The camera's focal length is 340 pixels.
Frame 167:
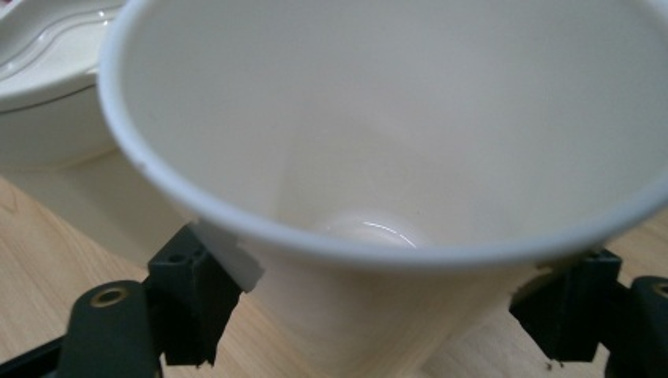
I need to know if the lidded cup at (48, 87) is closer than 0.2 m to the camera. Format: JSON {"estimate": true}
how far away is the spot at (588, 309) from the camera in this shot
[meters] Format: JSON {"estimate_m": 0.068}
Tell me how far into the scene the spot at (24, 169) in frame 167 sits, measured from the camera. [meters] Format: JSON {"estimate_m": 0.121}
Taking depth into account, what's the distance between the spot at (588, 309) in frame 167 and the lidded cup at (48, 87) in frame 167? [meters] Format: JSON {"estimate_m": 0.150}
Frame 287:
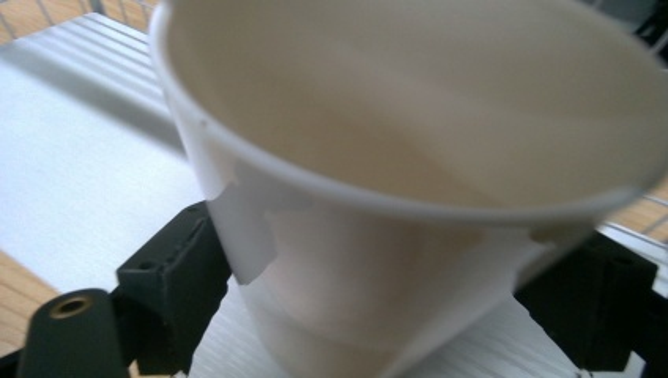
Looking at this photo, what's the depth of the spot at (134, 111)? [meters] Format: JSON {"estimate_m": 0.187}
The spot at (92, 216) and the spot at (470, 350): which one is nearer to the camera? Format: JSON {"estimate": "spot at (470, 350)"}
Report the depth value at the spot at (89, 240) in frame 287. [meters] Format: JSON {"estimate_m": 0.136}
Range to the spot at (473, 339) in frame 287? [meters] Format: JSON {"estimate_m": 0.124}
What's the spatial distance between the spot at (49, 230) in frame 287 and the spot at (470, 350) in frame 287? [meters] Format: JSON {"estimate_m": 0.169}
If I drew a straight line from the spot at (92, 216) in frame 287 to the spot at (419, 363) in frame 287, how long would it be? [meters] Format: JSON {"estimate_m": 0.142}
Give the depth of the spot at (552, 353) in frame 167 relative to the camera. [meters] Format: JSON {"estimate_m": 0.071}
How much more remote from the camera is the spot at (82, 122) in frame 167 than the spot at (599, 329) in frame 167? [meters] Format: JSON {"estimate_m": 0.044}
